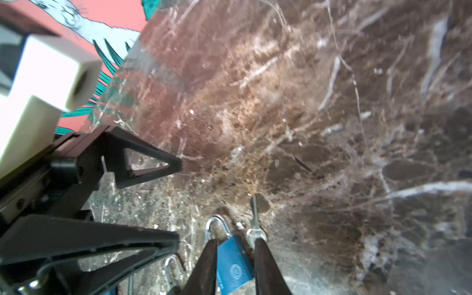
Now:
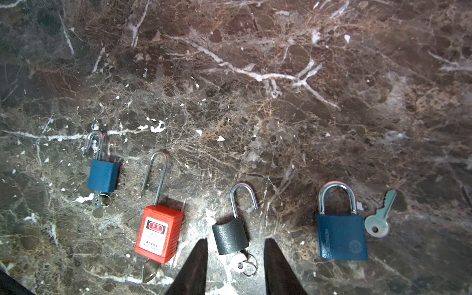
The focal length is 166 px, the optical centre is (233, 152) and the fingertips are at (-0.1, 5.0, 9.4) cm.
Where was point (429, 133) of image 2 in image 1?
[254, 134]
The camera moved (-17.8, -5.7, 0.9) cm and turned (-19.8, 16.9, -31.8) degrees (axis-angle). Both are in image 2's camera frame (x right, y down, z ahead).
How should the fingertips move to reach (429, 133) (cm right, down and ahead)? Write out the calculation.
Same point in image 1: (254, 134)
Lens distortion: small
Corrected for the turn = (254, 134) rotated by (19.8, -16.9, 31.8) degrees = (230, 76)
Shift in x = 230 - 429 = -199 px
Pixels from centre = 230 - 233 = -3 px
Depth = (focal length · move right - pixels from centre · move ahead) / shift = (166 · (-17.8) - (-3) · 0.9) / (-199) = (-2954.8 - (-2.7)) / (-199) = -2952.1 / (-199) = 14.8 cm
Right of the camera = (x - centre x) · depth / focal length = (429 - 233) · 14.8 / 166 = 17.5 cm
Down from the camera = (y - centre y) · depth / focal length = (133 - 152) · 14.8 / 166 = -1.7 cm
Offset = (right, down, depth) - fingertips = (17.5, -1.7, 14.8) - (-0.1, 5.0, 9.4) = (17.6, -6.7, 5.4) cm
Would closing now pinch that exact spot? no
